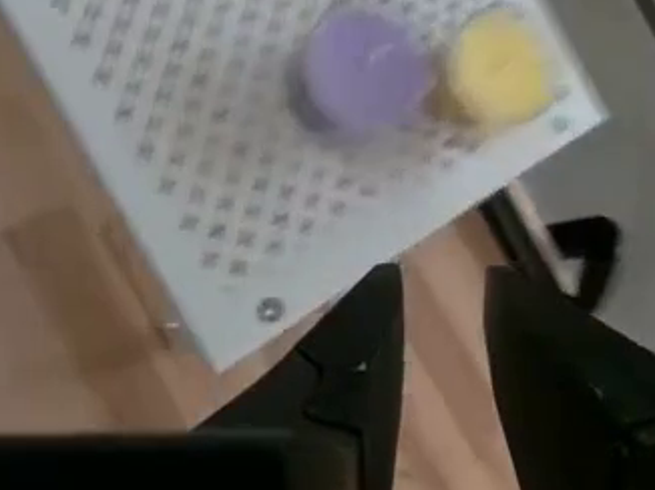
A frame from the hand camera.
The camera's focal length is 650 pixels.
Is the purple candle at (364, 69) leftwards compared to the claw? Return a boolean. true
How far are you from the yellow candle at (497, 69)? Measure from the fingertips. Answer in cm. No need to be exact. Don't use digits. eighteen centimetres
